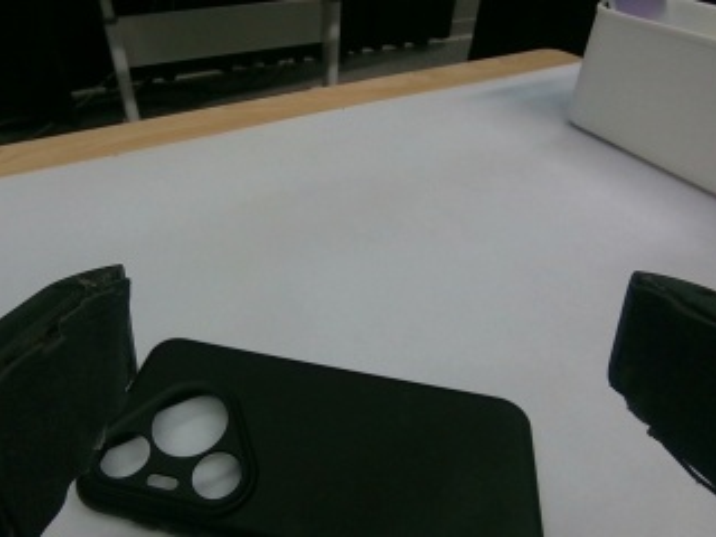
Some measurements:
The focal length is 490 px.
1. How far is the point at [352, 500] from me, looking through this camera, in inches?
7in
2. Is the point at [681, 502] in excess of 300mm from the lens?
nope
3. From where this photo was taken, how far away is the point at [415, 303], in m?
0.26m
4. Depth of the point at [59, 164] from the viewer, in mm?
364mm
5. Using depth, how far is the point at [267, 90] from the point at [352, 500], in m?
2.06m
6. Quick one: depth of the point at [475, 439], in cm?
19cm
